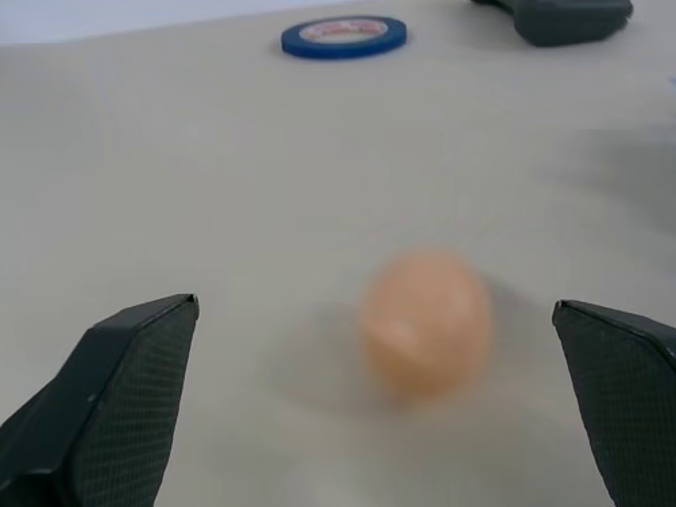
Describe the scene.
A blurry, orange-tan egg-shaped object sits on a pale surface between two dark, textured gripper fingers. Behind it is a roll of blue tape, and part of a dark object shows at the top right.
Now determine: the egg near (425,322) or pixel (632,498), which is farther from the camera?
The egg near (425,322).
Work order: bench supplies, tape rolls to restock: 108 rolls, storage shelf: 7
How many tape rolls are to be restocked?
The work order lists 108 rolls to restock.
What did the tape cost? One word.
Unknown
